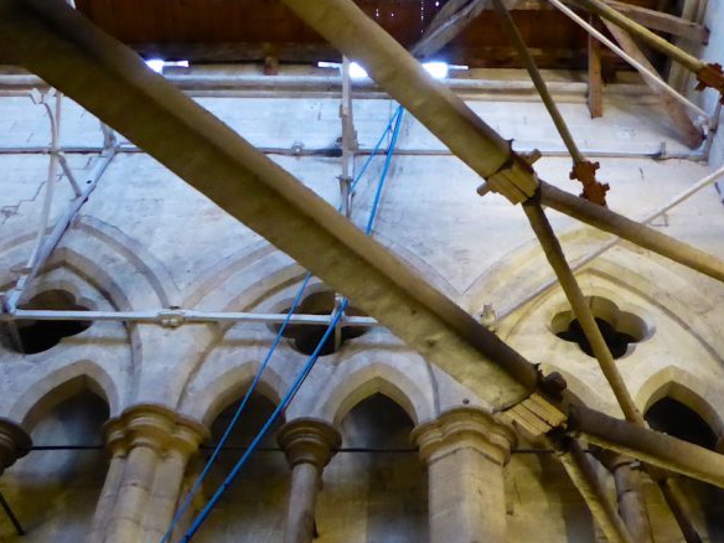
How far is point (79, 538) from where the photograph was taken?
6308mm

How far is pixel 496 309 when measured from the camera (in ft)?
22.1

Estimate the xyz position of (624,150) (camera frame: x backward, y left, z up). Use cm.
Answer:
(-835, -221, 102)

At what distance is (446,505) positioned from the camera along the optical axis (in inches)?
212

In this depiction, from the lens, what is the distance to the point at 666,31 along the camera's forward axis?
864 centimetres

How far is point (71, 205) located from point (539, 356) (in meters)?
3.86

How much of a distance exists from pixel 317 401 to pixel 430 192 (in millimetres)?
2374

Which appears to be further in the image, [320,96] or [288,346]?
[320,96]

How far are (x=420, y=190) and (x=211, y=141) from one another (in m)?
5.00

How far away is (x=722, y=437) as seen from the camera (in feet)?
19.1

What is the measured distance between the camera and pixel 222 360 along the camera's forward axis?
658cm

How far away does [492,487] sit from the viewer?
5528mm

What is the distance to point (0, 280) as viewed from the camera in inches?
288

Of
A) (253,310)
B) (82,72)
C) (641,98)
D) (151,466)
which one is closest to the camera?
(82,72)

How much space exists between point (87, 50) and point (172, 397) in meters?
3.60

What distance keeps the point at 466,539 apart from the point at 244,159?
9.14 feet

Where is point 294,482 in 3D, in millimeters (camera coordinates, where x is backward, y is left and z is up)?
(-5768, 392, -1232)

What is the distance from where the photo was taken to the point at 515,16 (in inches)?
370

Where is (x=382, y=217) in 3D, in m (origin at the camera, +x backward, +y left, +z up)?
(-7.71, -0.16, 0.41)

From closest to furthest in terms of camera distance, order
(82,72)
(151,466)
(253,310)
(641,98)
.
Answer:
(82,72) < (151,466) < (253,310) < (641,98)

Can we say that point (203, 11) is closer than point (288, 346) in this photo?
No

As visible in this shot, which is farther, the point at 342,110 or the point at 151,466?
the point at 342,110

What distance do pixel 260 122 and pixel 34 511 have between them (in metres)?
3.94
